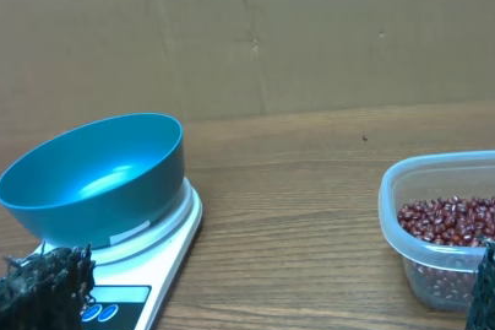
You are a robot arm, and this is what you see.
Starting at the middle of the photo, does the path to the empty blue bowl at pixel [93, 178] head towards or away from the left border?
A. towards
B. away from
A
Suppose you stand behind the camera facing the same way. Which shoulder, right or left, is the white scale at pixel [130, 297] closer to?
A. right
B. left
B
